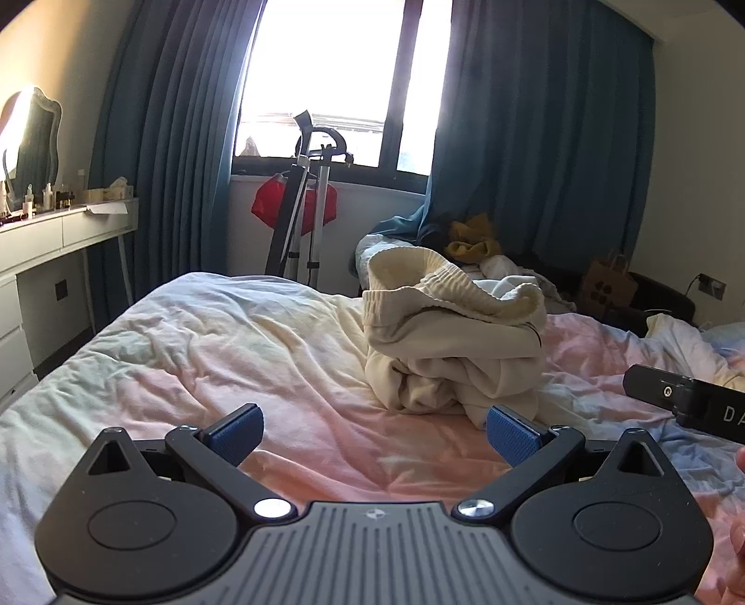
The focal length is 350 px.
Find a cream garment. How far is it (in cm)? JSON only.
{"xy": [454, 343], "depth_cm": 36.7}
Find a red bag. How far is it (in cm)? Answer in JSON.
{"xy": [267, 200], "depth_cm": 138.9}
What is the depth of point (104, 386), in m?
0.295
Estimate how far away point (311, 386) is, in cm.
40.0
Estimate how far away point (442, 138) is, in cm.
138.3
